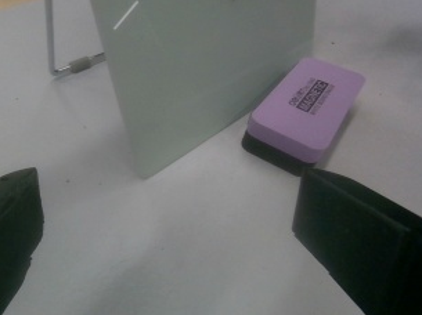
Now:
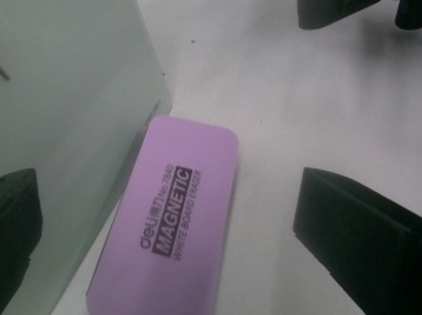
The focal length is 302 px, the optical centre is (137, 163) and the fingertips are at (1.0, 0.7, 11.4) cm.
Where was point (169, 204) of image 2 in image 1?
[310, 93]
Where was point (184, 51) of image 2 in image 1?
[325, 46]
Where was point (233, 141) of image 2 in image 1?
[360, 81]
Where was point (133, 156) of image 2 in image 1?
[281, 77]
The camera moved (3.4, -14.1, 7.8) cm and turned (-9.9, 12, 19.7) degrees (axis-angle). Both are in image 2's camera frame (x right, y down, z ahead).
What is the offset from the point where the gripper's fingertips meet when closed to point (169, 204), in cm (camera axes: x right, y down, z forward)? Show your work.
Same point in image 1: (310, 93)
Lens distortion: small
Without the rotation = (310, 93) rotated by (9.9, -12, -19.7) degrees = (203, 0)
Shift in y = 0 - 204 = -204 px
Pixels from centre = 0 - 163 = -163 px
Depth = (focal length * move down - pixels from centre * move ahead) / shift = (302 * (-14.1) - (-163) * 7.8) / (-204) = (-4258.2 - (-1271.4)) / (-204) = -2986.8 / (-204) = 14.6 cm
Right of the camera = (x - centre x) * depth / focal length = (169 - 137) * 14.6 / 302 = 1.5 cm
Down from the camera = (y - centre y) * depth / focal length = (204 - 163) * 14.6 / 302 = 2.0 cm
Offset = (right, down, depth) - fingertips = (1.5, 2.0, 14.6) - (1.0, 0.7, 11.4) = (0.5, 1.3, 3.2) cm
Between the fingers? no
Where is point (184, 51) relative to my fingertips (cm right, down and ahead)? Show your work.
Same point in image 1: (325, 46)
Lens distortion: small
Without the rotation = (325, 46) rotated by (9.9, -12, -19.7) degrees = (204, -53)
Shift in y = -53 - 51 = -104 px
Pixels from centre = -53 - 163 = -216 px
Depth = (focal length * move down - pixels from centre * move ahead) / shift = (302 * (-14.1) - (-216) * 7.8) / (-104) = (-4258.2 - (-1684.8)) / (-104) = -2573.4 / (-104) = 24.7 cm
Right of the camera = (x - centre x) * depth / focal length = (184 - 137) * 24.7 / 302 = 3.8 cm
Down from the camera = (y - centre y) * depth / focal length = (51 - 163) * 24.7 / 302 = -9.2 cm
Offset = (right, down, depth) - fingertips = (3.8, -9.2, 24.7) - (1.0, 0.7, 11.4) = (2.8, -9.9, 13.3) cm
Between the fingers? no
